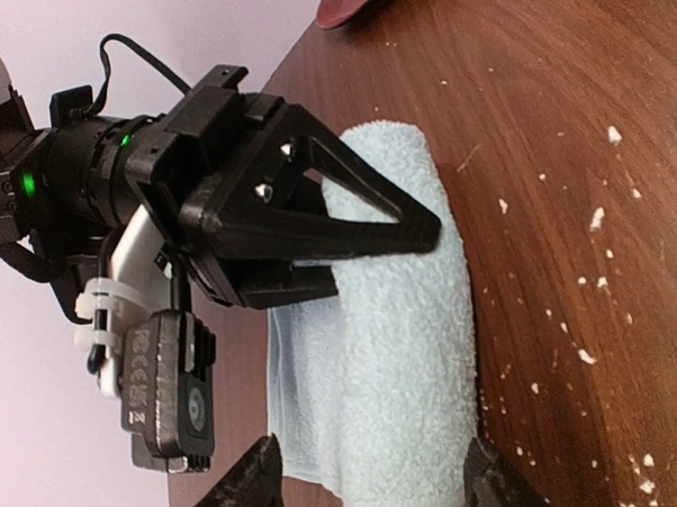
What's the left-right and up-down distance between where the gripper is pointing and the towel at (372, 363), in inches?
right by 0.0 in, up by 0.3 in
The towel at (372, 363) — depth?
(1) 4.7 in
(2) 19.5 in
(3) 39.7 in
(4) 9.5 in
1
